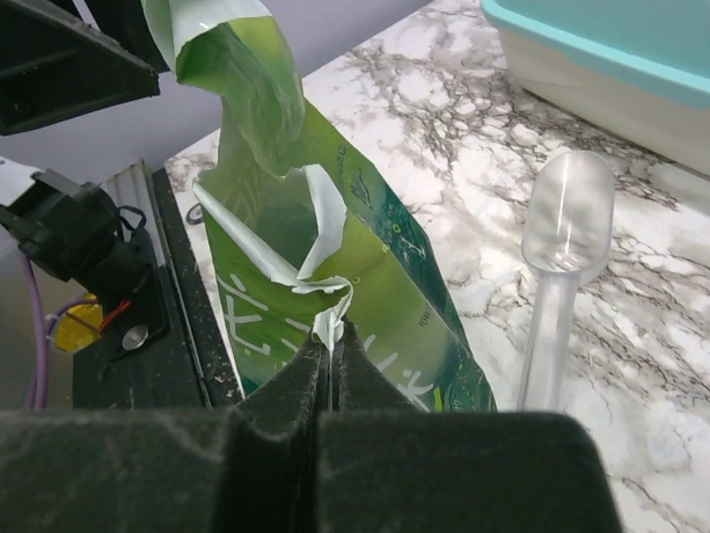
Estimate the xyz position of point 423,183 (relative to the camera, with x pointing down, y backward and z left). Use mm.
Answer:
(-86, -475, -71)

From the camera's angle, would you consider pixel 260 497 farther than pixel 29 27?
No

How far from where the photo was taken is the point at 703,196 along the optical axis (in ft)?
1.17

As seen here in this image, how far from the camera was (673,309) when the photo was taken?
309 millimetres

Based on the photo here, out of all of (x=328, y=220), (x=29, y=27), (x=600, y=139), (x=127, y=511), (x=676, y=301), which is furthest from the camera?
(x=600, y=139)

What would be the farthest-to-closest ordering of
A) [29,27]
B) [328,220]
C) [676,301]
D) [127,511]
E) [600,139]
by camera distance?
[600,139] → [676,301] → [29,27] → [328,220] → [127,511]

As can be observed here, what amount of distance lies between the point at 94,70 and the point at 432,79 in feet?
1.58

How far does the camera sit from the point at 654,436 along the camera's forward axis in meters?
0.27

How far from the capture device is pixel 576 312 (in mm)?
332

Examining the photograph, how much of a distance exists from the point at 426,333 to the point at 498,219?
26.6cm

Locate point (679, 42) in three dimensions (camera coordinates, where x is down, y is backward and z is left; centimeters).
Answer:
(-15.3, -31.0, -22.2)

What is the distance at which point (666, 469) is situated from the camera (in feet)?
0.83

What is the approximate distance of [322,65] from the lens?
0.77 metres

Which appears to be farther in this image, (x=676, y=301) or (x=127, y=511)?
(x=676, y=301)

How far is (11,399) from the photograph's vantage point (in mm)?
474

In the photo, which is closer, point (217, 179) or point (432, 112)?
point (217, 179)

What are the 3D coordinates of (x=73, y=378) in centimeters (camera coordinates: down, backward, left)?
(11.5, -46.2, 29.0)

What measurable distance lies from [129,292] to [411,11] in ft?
2.10

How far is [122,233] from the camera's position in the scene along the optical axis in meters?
0.55

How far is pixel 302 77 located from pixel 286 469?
795 millimetres

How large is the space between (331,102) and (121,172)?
1.196ft

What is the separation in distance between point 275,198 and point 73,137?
677mm

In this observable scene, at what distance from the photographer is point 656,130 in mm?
366
